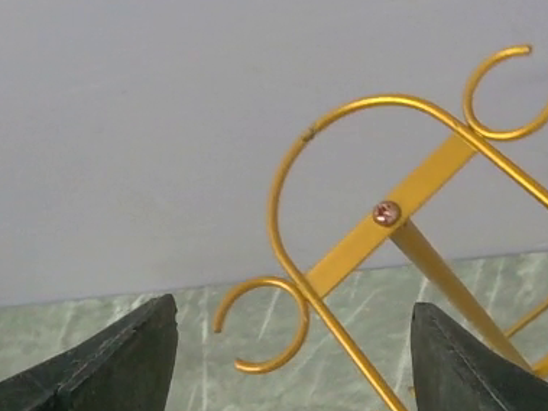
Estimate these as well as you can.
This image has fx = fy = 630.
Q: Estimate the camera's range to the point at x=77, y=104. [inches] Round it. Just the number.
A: 17
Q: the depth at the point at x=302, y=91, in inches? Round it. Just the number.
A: 15
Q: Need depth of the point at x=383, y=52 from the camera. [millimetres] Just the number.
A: 340
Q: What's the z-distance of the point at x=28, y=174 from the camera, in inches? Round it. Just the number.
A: 20
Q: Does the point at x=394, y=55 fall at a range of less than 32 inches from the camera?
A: yes
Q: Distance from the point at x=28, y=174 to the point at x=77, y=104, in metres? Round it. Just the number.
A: 0.12
